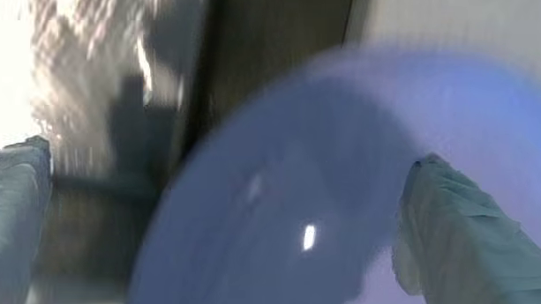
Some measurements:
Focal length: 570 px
Guess how far the plate seen at <276, 303> is from the lens. A rough figure will do.
Answer:
Approx. 210 mm
Pick the farther one: the spot at <363, 16> or the spot at <167, 51>.
Answer:
The spot at <167, 51>
Could you estimate how far the spot at <84, 67> is from the camera? A rough figure will do.
Answer:
Approx. 394 mm
Is the spot at <369, 16> or the spot at <29, 15> the nearer one?
Answer:
The spot at <369, 16>
